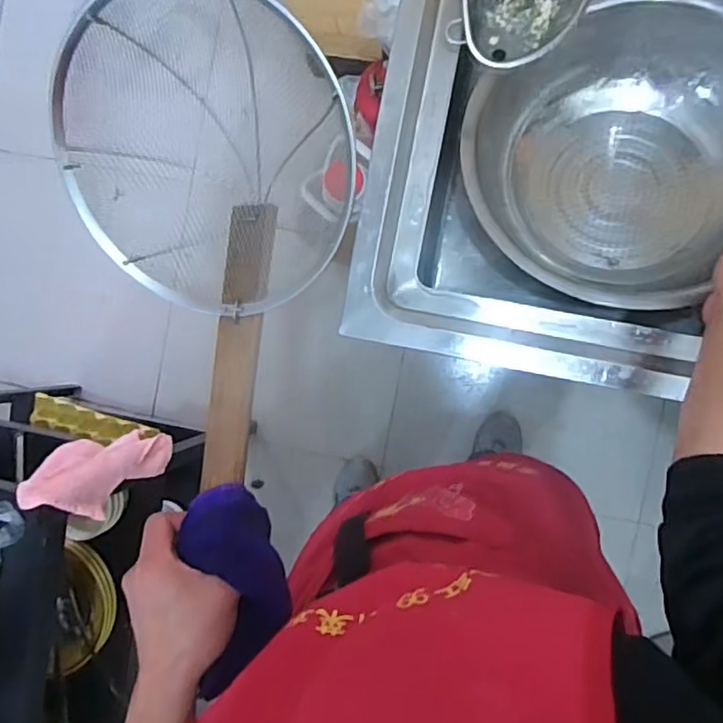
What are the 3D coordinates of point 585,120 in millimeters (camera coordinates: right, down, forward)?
(289, -312, 778)

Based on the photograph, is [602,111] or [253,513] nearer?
[253,513]

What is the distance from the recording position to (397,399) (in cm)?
136.1

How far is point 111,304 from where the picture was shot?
1.46m

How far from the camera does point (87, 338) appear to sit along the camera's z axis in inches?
58.32

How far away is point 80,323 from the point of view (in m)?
1.48

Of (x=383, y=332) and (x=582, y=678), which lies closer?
(x=582, y=678)

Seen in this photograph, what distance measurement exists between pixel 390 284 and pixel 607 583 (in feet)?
1.18

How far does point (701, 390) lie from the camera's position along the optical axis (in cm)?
46.6

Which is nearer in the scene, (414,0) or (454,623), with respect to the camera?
(454,623)

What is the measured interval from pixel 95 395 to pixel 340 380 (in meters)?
0.60

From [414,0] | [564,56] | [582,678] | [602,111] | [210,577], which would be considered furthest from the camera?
[602,111]

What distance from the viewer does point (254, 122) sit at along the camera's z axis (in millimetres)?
508

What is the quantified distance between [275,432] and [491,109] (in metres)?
0.89

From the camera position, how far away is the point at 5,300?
1.49 m

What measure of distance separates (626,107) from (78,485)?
82.9 centimetres

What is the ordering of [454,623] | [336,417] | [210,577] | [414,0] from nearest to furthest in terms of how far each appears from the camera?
[454,623] → [210,577] → [414,0] → [336,417]

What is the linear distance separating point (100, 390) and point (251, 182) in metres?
1.07

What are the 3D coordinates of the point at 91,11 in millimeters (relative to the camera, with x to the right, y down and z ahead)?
(-194, -251, 433)

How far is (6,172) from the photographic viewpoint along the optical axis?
4.822ft

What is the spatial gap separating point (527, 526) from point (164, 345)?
3.628 feet

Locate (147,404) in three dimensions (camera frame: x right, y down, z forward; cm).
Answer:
(-51.1, 10.3, 143.8)

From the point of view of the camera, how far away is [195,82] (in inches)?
19.36
